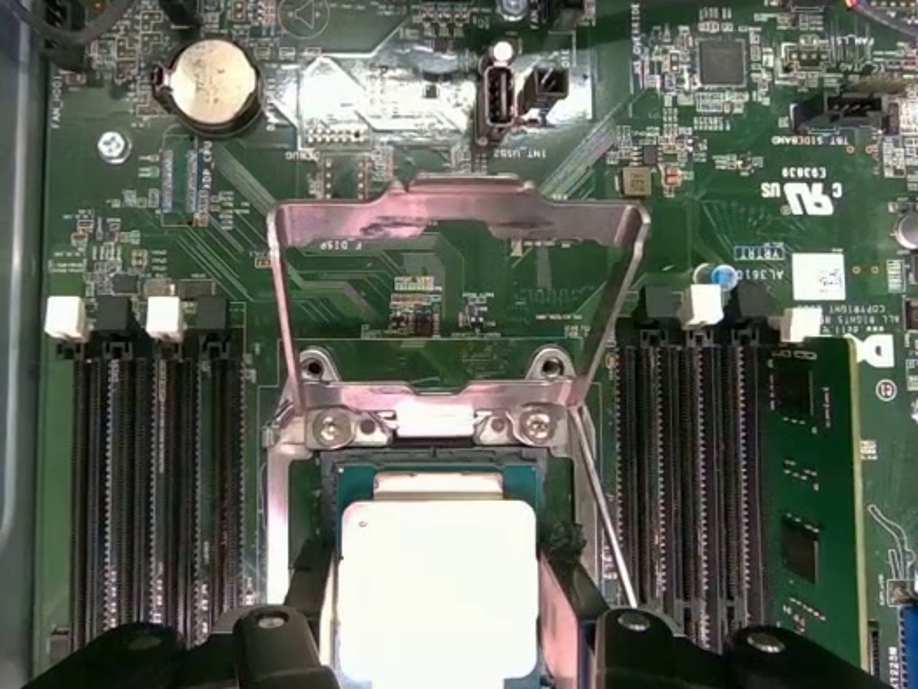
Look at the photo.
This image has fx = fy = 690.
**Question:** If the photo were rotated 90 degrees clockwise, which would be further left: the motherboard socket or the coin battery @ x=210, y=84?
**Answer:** the motherboard socket

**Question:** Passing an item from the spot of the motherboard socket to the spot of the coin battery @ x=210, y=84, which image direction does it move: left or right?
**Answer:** left

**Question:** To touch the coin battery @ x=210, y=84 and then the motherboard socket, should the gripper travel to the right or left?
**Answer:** right

